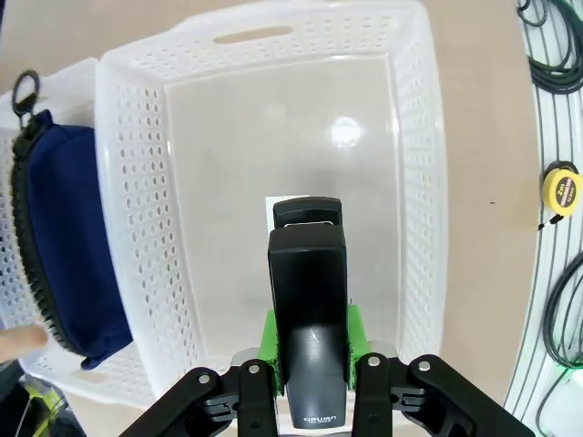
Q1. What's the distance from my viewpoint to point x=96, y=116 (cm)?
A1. About 18.6 cm.

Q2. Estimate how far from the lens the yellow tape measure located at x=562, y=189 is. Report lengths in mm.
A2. 331 mm, roughly.

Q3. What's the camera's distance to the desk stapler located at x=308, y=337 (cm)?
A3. I'd estimate 12.4 cm.

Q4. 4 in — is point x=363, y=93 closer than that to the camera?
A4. nope

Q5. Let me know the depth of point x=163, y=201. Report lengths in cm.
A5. 25.3 cm, roughly.

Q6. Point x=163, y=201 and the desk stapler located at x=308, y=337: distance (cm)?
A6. 18.5 cm

